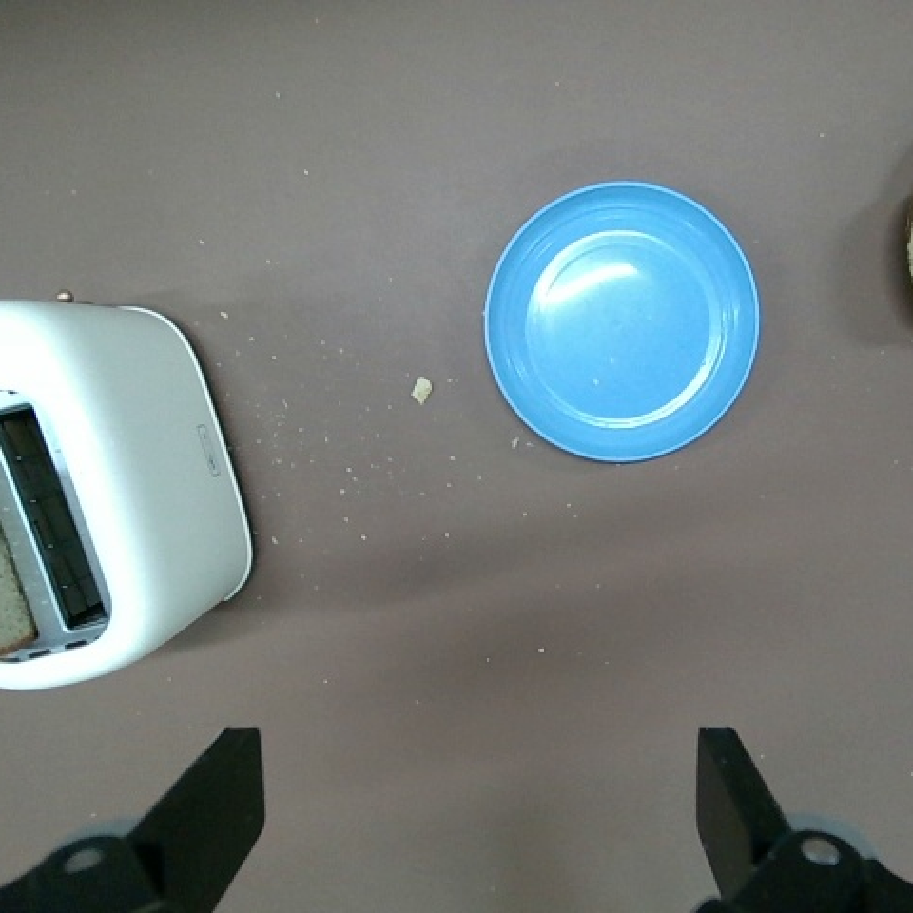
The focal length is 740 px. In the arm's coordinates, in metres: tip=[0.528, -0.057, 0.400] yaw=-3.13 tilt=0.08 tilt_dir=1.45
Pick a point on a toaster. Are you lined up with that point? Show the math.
Toaster: at (80, 407)
Going straight down, the gripper lands at: (521, 455)
Error right in the image ≈ -0.238 m
Error up in the image ≈ 0.056 m
Image right, in the arm's axes = (cos(yaw), sin(yaw)) = (cos(-3.13), sin(-3.13)) = (-1.000, -0.012)
Image up, in the arm's axes = (-sin(yaw), cos(yaw)) = (0.012, -1.000)
Move = error right × image right + error up × image up = -0.238 × (-1.000, -0.012) + 0.056 × (0.012, -1.000) = (0.239, -0.053) m
Goal = tip + move = (0.528, -0.057) + (0.239, -0.053) = (0.767, -0.110) m
Length of the move = √(0.239² + (-0.053)²) = 0.245 m
Lined up (within 0.02 m)? 0.245 ≥ 0.02, so no
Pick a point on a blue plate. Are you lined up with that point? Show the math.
Blue plate: at (622, 305)
Going straight down, the gripper lands at: (521, 455)
Error right in the image ≈ 0.076 m
Error up in the image ≈ 0.112 m
Image right, in the arm's axes = (cos(yaw), sin(yaw)) = (cos(-3.13), sin(-3.13)) = (-1.000, -0.012)
Image up, in the arm's axes = (-sin(yaw), cos(yaw)) = (0.012, -1.000)
Move = error right × image right + error up × image up = 0.076 × (-1.000, -0.012) + 0.112 × (0.012, -1.000) = (-0.075, -0.113) m
Goal = tip + move = (0.528, -0.057) + (-0.075, -0.113) = (0.453, -0.170) m
Length of the move = √((-0.075)² + (-0.113)²) = 0.136 m
Lined up (within 0.02 m)? 0.136 ≥ 0.02, so no
